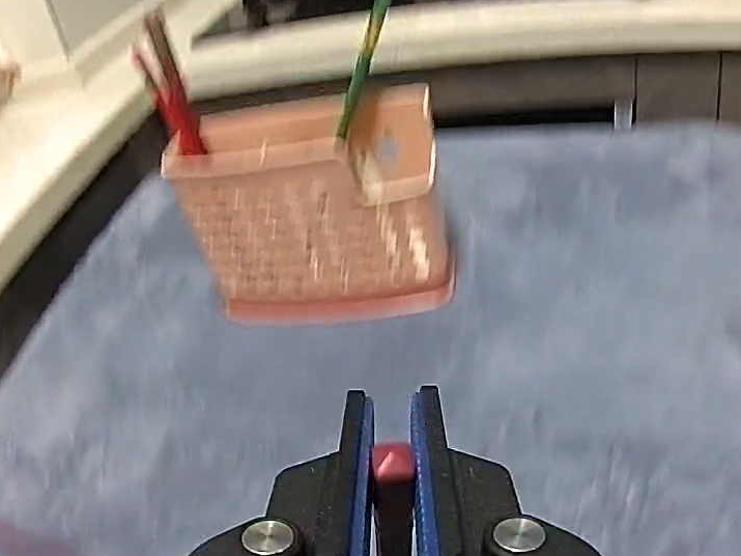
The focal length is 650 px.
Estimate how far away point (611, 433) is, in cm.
36.6
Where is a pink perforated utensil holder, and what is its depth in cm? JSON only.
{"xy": [313, 227], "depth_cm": 44.1}
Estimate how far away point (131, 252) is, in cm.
61.7
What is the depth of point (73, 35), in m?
0.877
